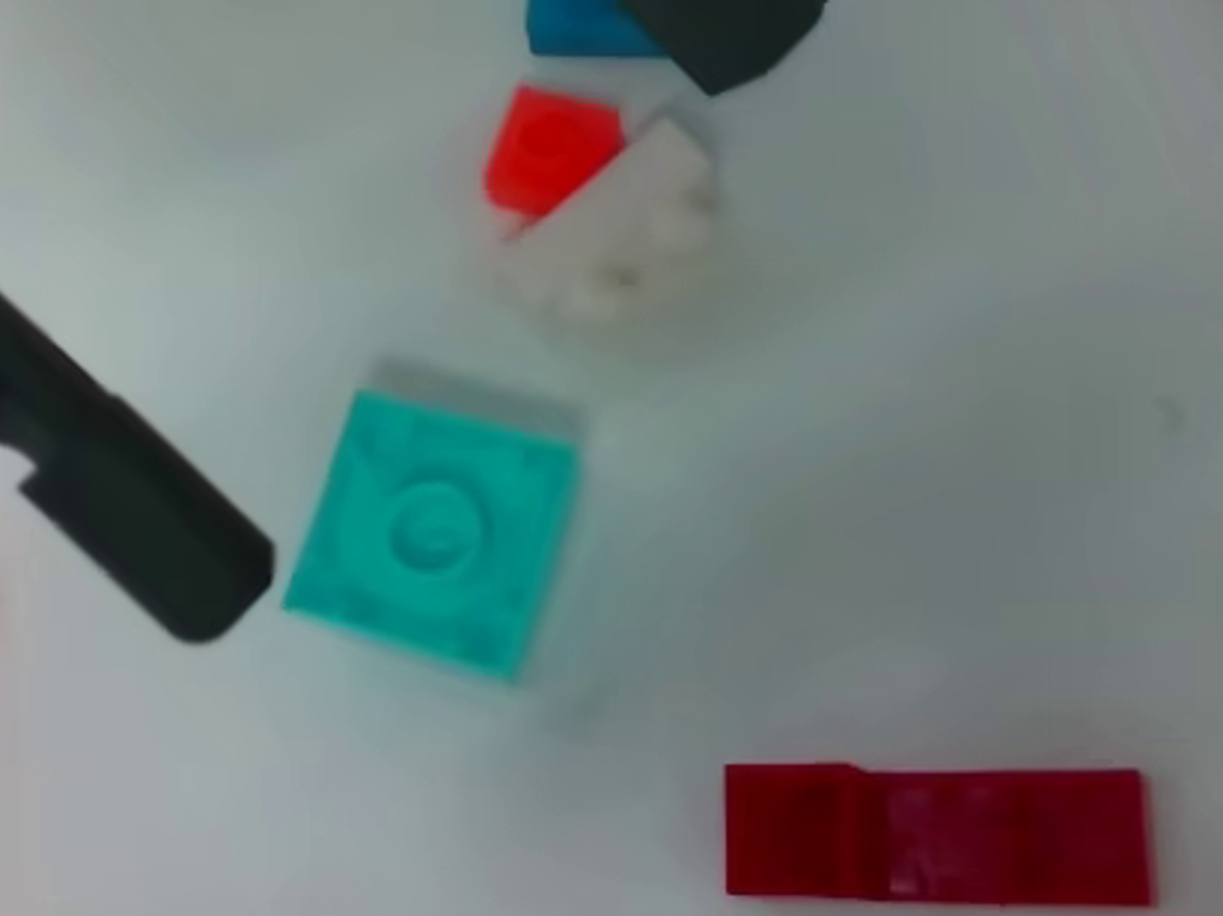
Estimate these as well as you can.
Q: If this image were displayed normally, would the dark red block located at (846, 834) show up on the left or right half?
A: right
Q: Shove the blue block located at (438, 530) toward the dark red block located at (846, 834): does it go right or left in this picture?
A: right
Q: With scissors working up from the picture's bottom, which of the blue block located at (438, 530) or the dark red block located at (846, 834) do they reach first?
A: the dark red block
